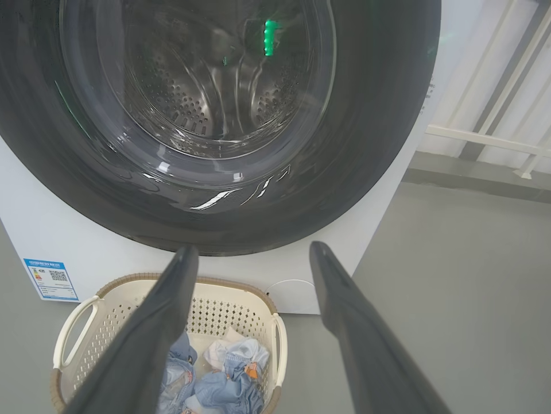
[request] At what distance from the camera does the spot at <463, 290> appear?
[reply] 77.0 cm.
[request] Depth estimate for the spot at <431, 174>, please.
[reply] 124.3 cm.
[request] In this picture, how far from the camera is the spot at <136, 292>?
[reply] 46.9 cm.
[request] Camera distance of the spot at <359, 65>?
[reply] 29.2 cm.
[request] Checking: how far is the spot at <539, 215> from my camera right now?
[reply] 118.9 cm.
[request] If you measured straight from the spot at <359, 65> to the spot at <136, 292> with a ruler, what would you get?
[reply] 47.0 cm.
